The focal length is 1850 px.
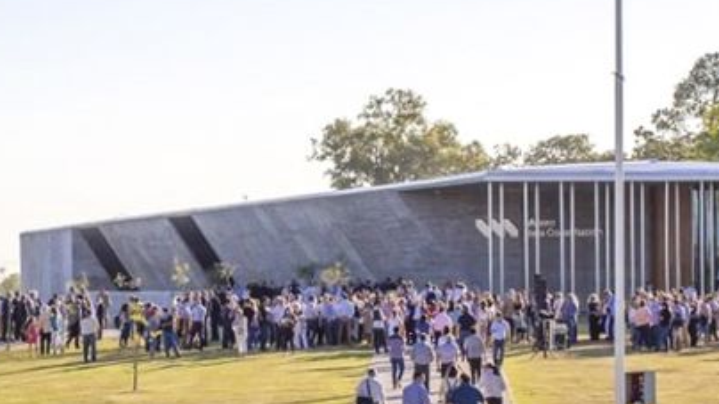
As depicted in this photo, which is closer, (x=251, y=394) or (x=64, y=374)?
(x=251, y=394)

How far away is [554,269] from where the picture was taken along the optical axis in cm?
6875

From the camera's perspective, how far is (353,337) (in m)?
50.0

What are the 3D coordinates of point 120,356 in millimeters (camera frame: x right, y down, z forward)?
(-6278, 4061, 48660)

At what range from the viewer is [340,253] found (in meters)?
76.4

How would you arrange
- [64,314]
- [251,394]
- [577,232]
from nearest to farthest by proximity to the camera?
1. [251,394]
2. [64,314]
3. [577,232]

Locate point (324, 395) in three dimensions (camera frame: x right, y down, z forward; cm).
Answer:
(-66, 371, 3535)

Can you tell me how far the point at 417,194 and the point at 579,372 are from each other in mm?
31258

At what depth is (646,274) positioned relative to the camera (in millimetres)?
68352

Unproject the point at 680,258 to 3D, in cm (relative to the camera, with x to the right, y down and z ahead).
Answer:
(1183, 210, 6775)

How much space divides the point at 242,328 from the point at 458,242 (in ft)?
78.3

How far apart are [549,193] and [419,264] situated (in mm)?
7002

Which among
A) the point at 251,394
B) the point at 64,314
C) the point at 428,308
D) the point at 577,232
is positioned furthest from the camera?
the point at 577,232

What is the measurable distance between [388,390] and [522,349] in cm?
1211

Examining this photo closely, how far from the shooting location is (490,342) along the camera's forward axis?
43.9 m

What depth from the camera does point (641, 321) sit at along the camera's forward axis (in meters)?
46.0

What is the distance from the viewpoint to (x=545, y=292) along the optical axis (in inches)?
2000

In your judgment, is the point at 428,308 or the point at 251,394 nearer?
the point at 251,394

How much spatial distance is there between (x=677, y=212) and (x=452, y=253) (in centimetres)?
878

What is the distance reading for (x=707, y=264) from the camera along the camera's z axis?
67.2 meters

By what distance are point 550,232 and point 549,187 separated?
70.9 inches

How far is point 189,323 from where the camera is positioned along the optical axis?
1963 inches

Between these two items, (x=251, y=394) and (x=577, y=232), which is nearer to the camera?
(x=251, y=394)
